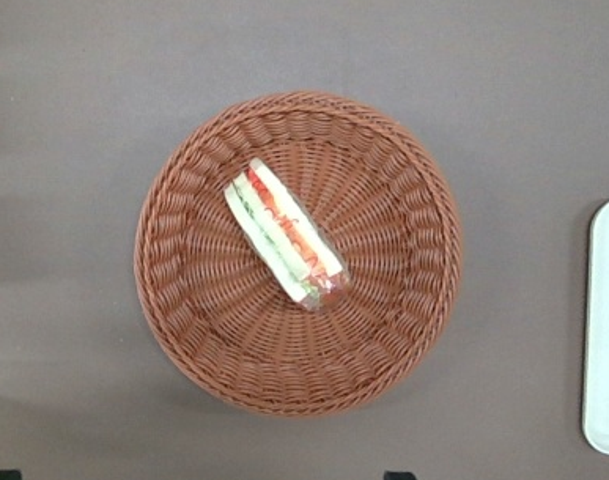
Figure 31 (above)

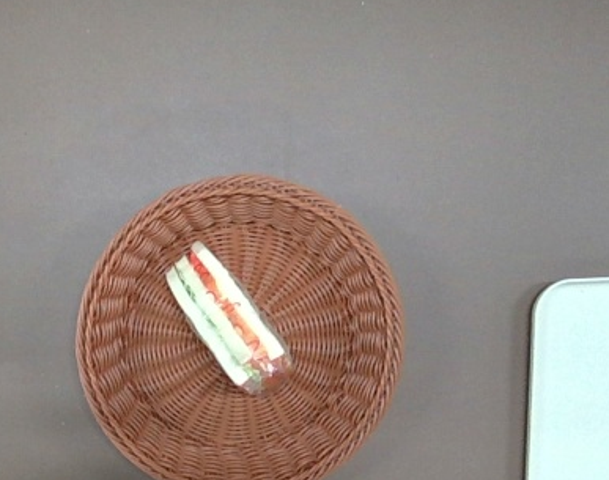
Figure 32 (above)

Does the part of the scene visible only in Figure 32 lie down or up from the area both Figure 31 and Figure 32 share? up
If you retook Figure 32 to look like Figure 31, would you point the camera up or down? down
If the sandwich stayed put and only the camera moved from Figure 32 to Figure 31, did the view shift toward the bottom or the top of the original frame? the bottom
